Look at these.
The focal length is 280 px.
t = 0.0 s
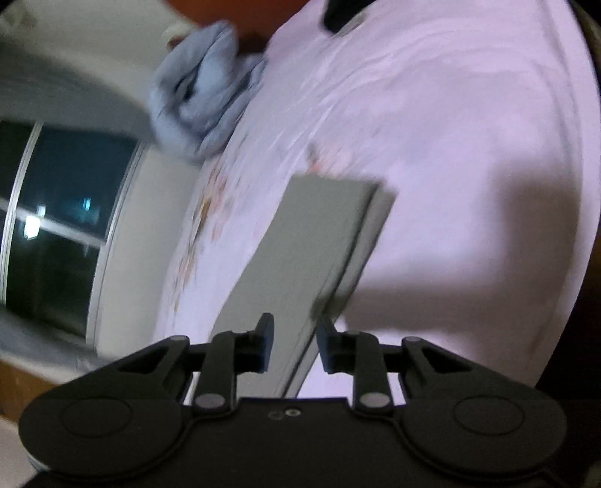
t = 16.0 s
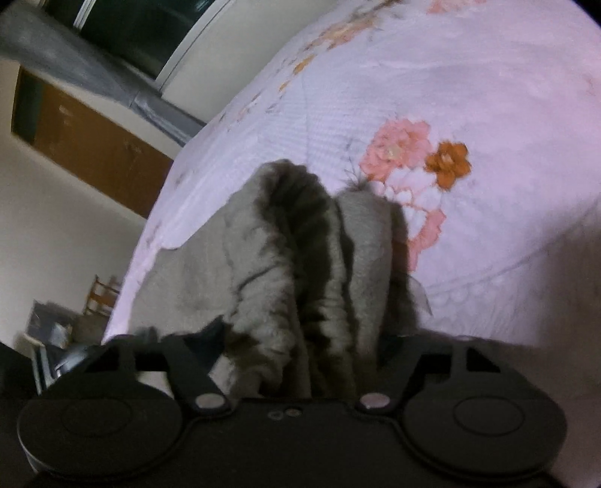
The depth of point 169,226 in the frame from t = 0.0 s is 172.6 cm.
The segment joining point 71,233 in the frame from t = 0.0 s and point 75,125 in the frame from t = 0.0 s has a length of 73.4 cm.
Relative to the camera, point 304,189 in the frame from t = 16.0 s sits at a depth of 14.5 cm.
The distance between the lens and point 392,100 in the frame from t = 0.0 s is 20.6 cm.
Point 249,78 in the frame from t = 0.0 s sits 80.6 cm from the camera.
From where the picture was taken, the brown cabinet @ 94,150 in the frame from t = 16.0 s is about 174.9 cm away.
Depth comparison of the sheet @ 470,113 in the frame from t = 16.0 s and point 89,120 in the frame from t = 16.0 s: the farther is point 89,120 in the frame from t = 16.0 s.
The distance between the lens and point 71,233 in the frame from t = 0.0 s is 146.4 cm.
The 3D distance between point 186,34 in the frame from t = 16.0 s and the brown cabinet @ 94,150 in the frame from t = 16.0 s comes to 124.2 cm.
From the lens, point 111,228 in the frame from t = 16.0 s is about 217.2 cm away.
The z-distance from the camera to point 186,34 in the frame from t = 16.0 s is 120.6 cm.
